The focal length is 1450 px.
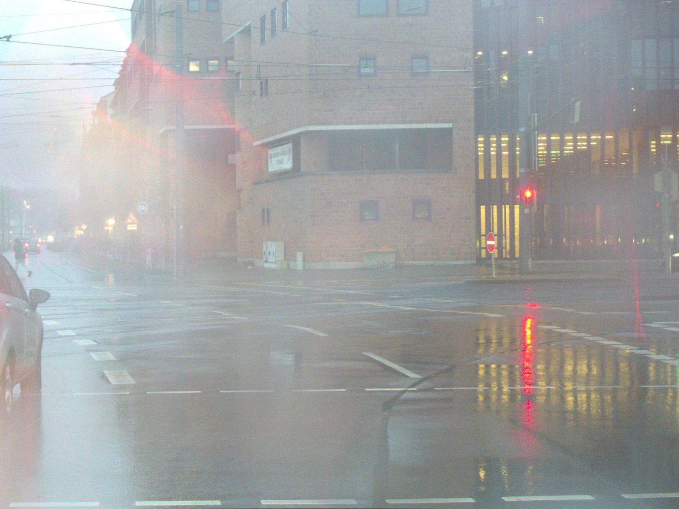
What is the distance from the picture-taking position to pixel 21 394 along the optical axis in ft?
35.3

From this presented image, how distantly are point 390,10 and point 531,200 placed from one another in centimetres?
2106

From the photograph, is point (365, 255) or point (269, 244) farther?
point (269, 244)

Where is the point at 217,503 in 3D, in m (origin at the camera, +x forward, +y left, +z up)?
(8.21, 0.69, -1.40)

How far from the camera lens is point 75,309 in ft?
35.9

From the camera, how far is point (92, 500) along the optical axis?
26.1 feet

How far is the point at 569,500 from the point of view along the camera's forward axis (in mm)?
8450

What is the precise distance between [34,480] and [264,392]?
3339mm

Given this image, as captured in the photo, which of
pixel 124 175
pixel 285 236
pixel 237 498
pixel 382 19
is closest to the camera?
pixel 237 498

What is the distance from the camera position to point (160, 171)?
7903 centimetres

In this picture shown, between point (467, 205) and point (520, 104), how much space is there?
16.8 feet

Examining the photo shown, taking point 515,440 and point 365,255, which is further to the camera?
point 365,255

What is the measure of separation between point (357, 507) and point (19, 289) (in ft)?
12.9

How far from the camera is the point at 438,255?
6660 centimetres

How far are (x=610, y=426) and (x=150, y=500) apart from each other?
116ft

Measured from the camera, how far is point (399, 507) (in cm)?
813

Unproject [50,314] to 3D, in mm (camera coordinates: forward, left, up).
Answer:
(10929, 2179, -451)

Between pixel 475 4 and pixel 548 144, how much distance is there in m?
10.9

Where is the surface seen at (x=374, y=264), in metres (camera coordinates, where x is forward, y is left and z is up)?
(66.77, -1.58, -0.47)

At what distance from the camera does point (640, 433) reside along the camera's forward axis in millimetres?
42504

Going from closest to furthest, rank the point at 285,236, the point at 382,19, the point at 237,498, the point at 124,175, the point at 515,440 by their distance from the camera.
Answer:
the point at 237,498 < the point at 515,440 < the point at 382,19 < the point at 285,236 < the point at 124,175

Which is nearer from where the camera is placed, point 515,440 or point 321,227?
point 515,440

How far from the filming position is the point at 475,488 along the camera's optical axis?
880cm
